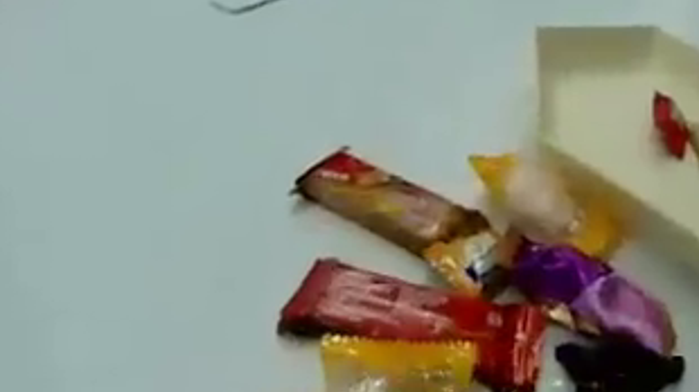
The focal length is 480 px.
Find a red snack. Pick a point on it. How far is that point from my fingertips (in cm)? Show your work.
Where the fingertips would meet: at (358, 388), depth ≈ 12.4 cm
Red snack: at (346, 300), depth ≈ 17.1 cm
Ahead = object depth − fingertip depth = 17.1 − 12.4 = 4.7 cm
Right of the fingertips ≈ -0.5 cm
Down from the fingertips ≈ -1.6 cm
Distance = √(ahead² + right² + down²) = √(4.7² + (-0.5)² + (-1.6)²) = 5.0 cm
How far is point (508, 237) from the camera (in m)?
0.187
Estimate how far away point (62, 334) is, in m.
0.170
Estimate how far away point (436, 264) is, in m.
0.181
